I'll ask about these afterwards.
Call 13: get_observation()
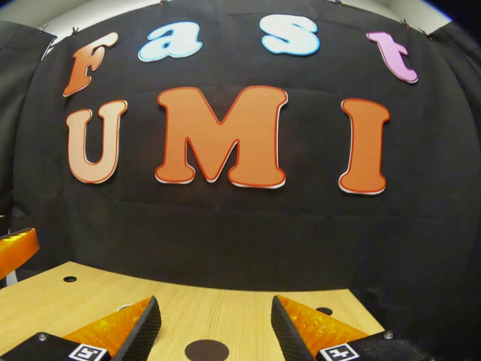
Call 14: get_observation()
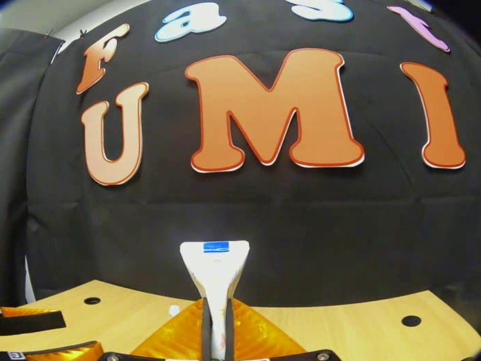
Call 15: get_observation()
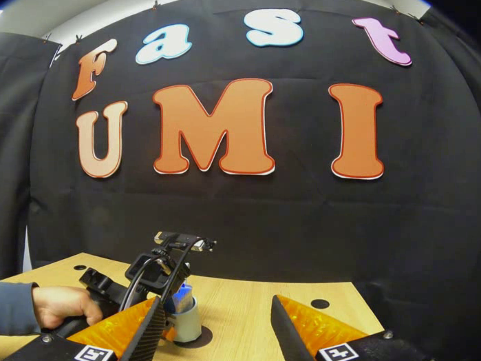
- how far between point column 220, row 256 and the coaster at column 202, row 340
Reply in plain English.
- Between point column 220, row 256 and the coaster at column 202, row 340, the distance is 319 mm.
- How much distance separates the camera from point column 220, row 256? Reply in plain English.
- The estimated depth of point column 220, row 256 from the camera is 617 mm.
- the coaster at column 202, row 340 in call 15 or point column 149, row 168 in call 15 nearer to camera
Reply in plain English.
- Looking at the coaster at column 202, row 340 in call 15 and point column 149, row 168 in call 15, the camera sits closer to the coaster at column 202, row 340 in call 15.
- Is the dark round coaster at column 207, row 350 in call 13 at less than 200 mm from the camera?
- No.
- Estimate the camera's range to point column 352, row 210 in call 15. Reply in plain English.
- From the lens, point column 352, row 210 in call 15 is about 529 mm away.
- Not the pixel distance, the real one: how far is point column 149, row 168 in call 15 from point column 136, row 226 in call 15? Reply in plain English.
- Taking depth into account, point column 149, row 168 in call 15 and point column 136, row 226 in call 15 are 233 mm apart.
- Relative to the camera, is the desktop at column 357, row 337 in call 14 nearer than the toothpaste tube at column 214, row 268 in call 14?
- No.
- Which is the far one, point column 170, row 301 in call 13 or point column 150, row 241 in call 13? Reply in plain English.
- Between point column 150, row 241 in call 13 and point column 170, row 301 in call 13, the one that lies farther from the camera is point column 150, row 241 in call 13.
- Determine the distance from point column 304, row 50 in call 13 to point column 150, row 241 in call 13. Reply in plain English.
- The estimated distance from point column 150, row 241 in call 13 to point column 304, row 50 in call 13 is 814 mm.
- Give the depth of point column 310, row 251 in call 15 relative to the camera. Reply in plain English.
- From where the picture was taken, point column 310, row 251 in call 15 is about 563 mm away.
